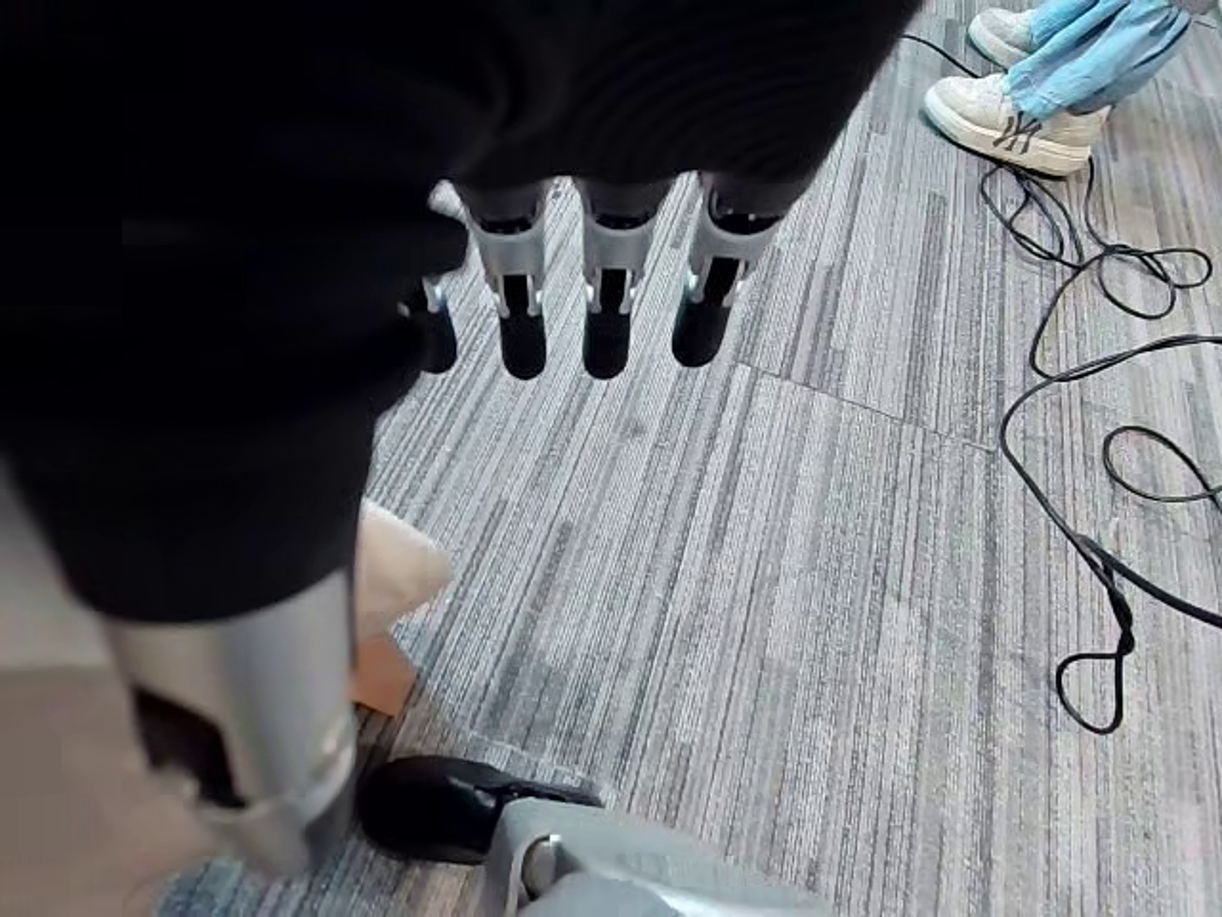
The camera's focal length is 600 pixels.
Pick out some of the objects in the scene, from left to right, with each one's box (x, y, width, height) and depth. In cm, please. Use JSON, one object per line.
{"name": "brown cardboard piece", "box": [349, 632, 67, 86], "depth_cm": 58.9}
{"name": "white sneaker", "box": [924, 75, 185, 101], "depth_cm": 5.0}
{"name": "white sneaker", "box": [968, 8, 67, 61], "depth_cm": 4.8}
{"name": "black cable", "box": [980, 160, 242, 576], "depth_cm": 5.3}

